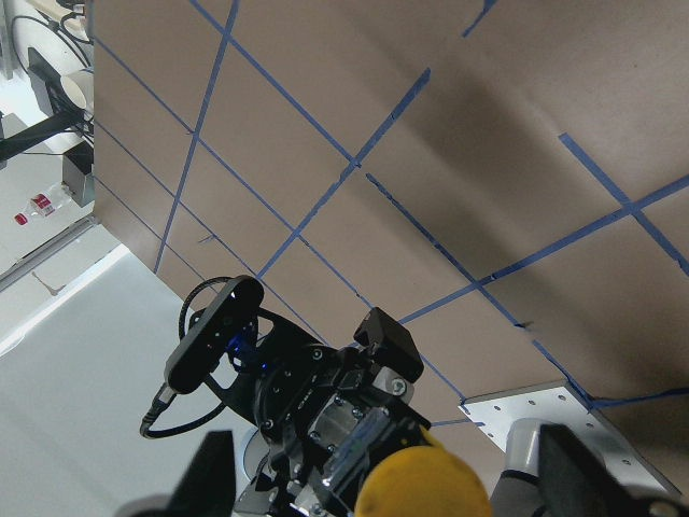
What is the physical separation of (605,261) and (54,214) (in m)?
1.482

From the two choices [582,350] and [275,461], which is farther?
[582,350]

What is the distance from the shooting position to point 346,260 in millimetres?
836

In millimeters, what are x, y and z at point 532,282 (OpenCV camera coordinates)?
(235, 29, 630)

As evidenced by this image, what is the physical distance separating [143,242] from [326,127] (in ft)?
2.702

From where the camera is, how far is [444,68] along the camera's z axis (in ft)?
1.671

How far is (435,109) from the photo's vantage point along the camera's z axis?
1.793ft

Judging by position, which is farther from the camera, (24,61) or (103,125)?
(24,61)

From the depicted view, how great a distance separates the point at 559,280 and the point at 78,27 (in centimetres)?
101.9

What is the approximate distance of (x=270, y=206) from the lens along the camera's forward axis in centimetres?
85.8

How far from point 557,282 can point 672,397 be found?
0.684ft

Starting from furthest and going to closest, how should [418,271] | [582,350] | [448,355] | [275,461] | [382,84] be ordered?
[448,355]
[418,271]
[582,350]
[382,84]
[275,461]

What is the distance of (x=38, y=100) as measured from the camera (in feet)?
4.401

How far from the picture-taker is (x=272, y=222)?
2.910 feet

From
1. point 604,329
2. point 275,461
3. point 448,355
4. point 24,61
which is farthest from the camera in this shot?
point 24,61

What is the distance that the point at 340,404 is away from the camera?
0.858ft

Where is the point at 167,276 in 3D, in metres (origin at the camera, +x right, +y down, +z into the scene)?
(-0.486, 0.045, 1.365)

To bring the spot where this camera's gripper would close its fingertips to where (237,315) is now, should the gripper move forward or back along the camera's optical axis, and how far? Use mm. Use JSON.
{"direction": "forward", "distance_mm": 153}

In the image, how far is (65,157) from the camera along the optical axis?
4.386ft

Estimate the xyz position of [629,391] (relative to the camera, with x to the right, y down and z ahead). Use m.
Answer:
(0.373, 0.173, 0.656)

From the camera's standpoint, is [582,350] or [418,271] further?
[418,271]

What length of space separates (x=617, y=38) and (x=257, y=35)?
1.331 feet

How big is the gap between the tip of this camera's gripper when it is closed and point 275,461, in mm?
131

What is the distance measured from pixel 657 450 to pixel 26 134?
4.697ft

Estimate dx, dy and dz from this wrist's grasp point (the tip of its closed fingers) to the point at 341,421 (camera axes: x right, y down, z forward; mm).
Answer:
(-14, 26, 98)

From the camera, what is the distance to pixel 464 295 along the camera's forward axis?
722 mm

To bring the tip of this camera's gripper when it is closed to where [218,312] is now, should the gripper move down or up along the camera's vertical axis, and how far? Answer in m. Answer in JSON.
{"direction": "up", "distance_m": 0.025}
